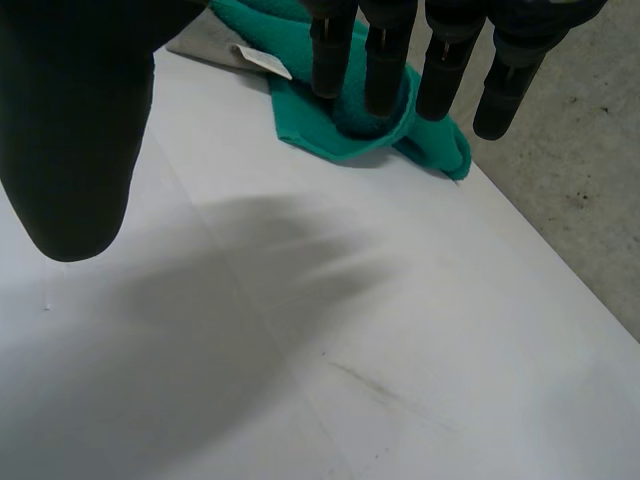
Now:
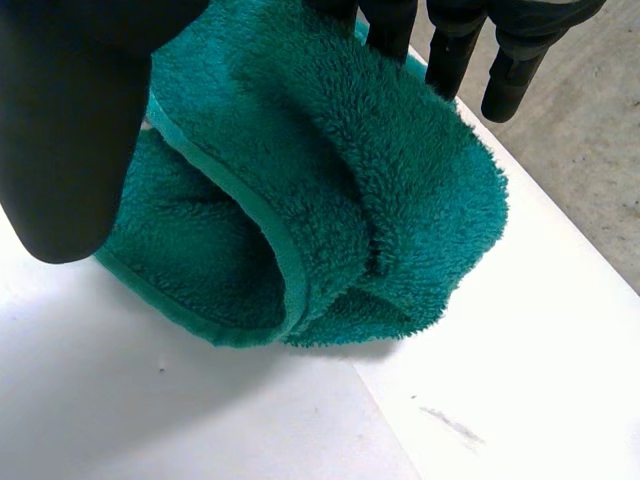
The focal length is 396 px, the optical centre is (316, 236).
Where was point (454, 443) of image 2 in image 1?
[364, 397]
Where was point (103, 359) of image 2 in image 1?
out of view
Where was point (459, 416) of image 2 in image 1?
[372, 373]
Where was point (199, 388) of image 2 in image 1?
[88, 329]
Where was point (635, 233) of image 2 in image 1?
[578, 223]
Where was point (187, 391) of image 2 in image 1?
[74, 331]
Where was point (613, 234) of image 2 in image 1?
[559, 225]
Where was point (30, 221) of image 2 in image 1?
on the gripper
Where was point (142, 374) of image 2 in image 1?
[25, 313]
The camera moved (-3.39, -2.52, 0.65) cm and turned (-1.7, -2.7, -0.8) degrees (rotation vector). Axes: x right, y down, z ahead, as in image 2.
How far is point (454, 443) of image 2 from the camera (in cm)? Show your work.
Match in image 1: (364, 397)
Lens distortion: small
With the camera's turn undone = (364, 397) rotated by (1.7, 2.7, 0.8) degrees = (380, 385)
Disparity in x = 380 - 454 = -74 px
Pixels from centre = 380 - 316 = 64 px
Depth = (focal length × move right - pixels from centre × move ahead) / disparity = (396 × (-3.39) - 64 × 0.65) / (-74) = (-1342.44 - 41.6) / (-74) = -1384.04 / (-74) = 18.7 cm
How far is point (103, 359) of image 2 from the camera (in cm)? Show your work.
Match in image 1: out of view, so can't triangulate
Estimated depth ≈ 12.6 cm
